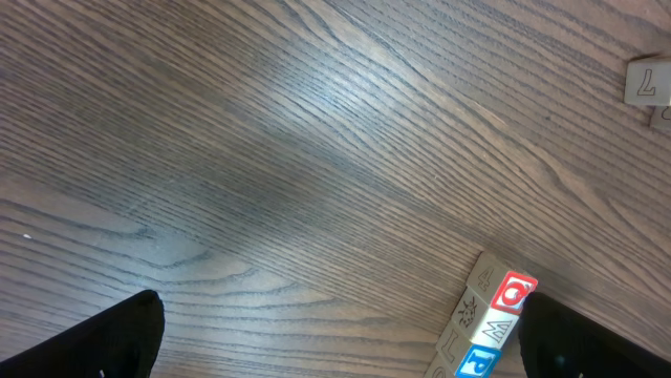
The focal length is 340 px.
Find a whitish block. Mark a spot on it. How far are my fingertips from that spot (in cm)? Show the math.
Where the fingertips would meet: pixel (333, 310), depth ~ 9.5 cm
Whitish block: pixel (648, 71), depth ~ 22.9 cm
Forward = object depth - fingertip depth = 22.9 - 9.5 = 13.4 cm
Right of the fingertips ~ 21.2 cm
Down from the fingertips ~ -11.4 cm
Straight-line distance = sqrt(forward**2 + right**2 + down**2) = sqrt(13.4**2 + 21.2**2 + (-11.4)**2) = 27.5 cm
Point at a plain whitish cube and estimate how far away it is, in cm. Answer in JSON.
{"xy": [485, 323], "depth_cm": 24.2}
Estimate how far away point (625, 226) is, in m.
0.286
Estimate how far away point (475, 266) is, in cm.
26.2
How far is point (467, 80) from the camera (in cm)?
21.9
